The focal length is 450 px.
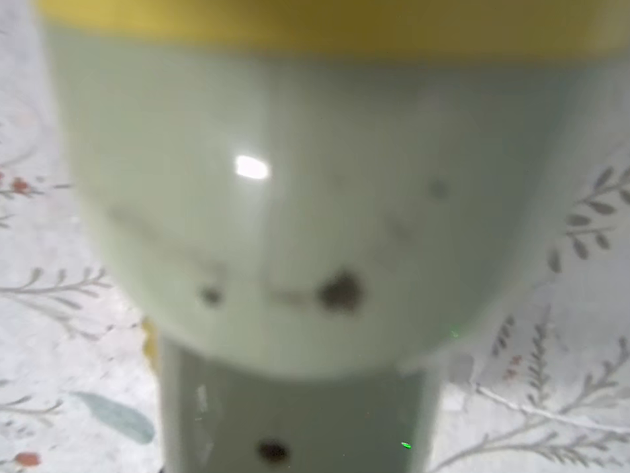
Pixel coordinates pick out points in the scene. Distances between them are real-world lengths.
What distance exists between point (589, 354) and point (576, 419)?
19 mm

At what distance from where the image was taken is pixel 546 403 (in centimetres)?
12.0

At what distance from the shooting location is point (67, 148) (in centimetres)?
10.1

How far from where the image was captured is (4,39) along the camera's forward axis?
0.310 ft

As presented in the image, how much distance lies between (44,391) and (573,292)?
144mm

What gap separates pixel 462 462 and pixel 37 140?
13.6 cm

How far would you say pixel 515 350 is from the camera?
0.377 ft

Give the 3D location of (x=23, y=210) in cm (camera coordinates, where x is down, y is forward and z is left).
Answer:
(-0.6, 10.7, 7.3)

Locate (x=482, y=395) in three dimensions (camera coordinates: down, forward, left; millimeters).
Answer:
(39, 120, -43)

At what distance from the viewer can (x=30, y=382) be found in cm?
12.5

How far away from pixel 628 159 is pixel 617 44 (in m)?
0.023

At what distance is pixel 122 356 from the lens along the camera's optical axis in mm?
121

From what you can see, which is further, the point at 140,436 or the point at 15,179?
the point at 140,436

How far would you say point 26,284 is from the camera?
0.114 m

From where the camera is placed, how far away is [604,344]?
113mm

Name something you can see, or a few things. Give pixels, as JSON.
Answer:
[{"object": "pale green flashlight", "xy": [296, 179]}]

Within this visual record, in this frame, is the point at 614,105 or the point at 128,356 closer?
the point at 614,105
